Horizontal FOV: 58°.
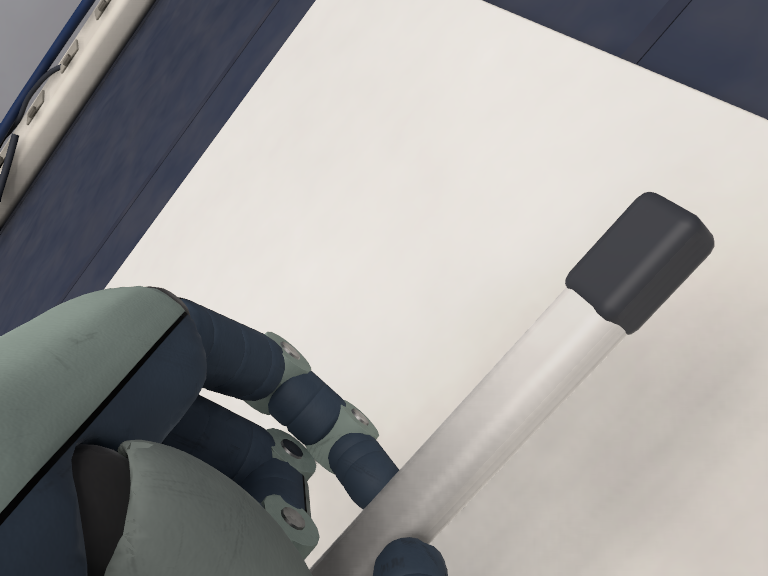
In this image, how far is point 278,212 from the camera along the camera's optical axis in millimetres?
346

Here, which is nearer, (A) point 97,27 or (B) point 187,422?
(B) point 187,422

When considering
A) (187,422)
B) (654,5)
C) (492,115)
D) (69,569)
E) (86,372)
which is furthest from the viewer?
(492,115)

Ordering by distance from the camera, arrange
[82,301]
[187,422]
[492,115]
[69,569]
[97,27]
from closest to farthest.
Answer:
1. [69,569]
2. [82,301]
3. [187,422]
4. [492,115]
5. [97,27]

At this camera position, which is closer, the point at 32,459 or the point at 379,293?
the point at 32,459

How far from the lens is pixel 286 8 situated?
1.549ft

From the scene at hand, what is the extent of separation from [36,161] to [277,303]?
637 millimetres

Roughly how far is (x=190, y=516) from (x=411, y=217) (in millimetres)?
200

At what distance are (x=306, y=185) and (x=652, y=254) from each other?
238 millimetres

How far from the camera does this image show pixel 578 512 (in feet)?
0.553

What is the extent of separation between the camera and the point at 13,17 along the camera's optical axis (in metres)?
1.270

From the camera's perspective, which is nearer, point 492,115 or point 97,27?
point 492,115

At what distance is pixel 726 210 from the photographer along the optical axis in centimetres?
17.5

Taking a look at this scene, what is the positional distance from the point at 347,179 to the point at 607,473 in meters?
0.186

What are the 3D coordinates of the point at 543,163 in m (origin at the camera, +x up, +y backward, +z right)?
(0.041, -0.229, 0.052)

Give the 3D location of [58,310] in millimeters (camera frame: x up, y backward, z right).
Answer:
(-3, -103, -48)

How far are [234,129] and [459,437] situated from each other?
0.347 meters

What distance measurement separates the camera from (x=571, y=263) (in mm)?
203

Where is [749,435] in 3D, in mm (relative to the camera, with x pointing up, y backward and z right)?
(-31, -149, 78)

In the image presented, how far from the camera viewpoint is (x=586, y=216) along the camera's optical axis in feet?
0.677

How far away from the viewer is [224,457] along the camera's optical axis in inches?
5.30

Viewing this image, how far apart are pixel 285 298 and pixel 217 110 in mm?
229

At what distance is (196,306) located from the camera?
12.8 centimetres
